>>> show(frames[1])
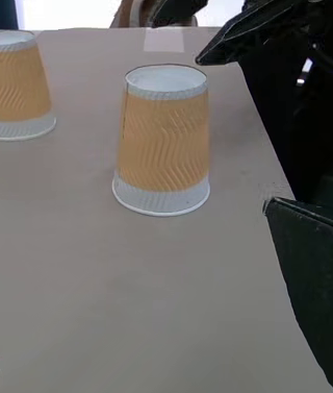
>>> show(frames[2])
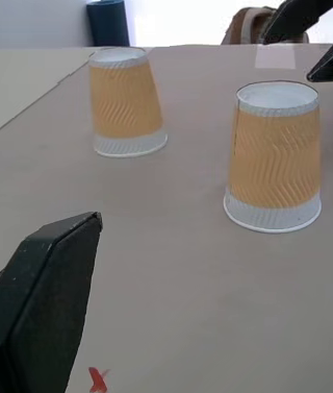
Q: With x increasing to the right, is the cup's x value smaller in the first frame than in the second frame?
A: yes
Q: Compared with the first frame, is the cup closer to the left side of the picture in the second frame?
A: no
